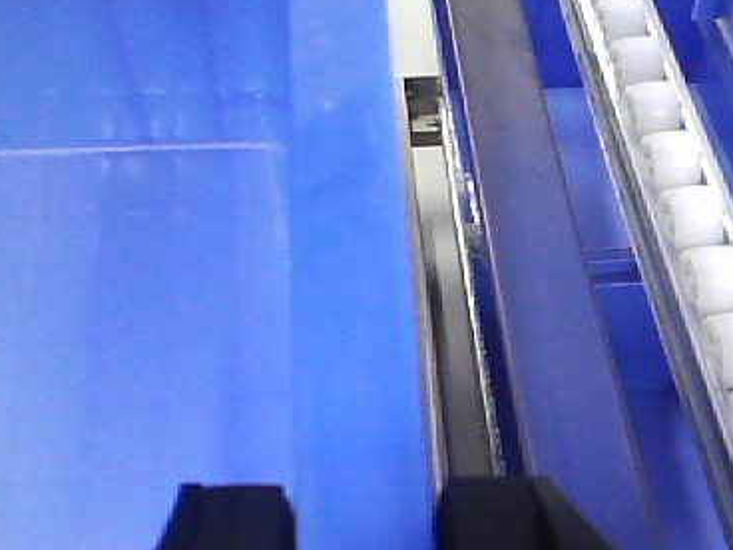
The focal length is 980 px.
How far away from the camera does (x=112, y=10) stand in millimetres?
277

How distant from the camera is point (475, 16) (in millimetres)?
454

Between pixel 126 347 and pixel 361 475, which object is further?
pixel 126 347

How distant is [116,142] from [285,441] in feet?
0.369

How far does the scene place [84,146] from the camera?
1.048 ft

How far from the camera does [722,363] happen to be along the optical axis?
406mm

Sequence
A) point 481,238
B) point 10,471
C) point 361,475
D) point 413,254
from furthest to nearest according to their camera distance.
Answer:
point 481,238
point 10,471
point 413,254
point 361,475

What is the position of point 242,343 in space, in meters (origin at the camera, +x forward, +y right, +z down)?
(0.294, -0.037, 0.021)

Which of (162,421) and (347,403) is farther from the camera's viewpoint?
(162,421)

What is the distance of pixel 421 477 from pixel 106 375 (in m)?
0.172

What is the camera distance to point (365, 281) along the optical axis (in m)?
0.160

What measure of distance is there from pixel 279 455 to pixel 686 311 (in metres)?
0.220

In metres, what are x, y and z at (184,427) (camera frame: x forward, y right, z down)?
(0.278, -0.051, 0.043)

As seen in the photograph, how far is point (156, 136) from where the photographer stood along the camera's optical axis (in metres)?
0.320

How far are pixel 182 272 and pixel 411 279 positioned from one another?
0.150m

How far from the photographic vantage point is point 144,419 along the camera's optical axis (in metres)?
0.278

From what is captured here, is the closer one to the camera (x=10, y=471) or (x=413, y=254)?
(x=413, y=254)

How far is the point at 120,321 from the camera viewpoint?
11.50 inches

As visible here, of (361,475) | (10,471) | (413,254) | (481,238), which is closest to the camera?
(361,475)

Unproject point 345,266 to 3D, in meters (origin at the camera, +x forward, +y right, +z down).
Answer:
(0.162, -0.004, -0.001)

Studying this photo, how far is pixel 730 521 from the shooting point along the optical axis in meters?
0.368

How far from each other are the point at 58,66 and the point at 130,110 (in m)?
0.026

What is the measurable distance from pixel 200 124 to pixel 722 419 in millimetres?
230
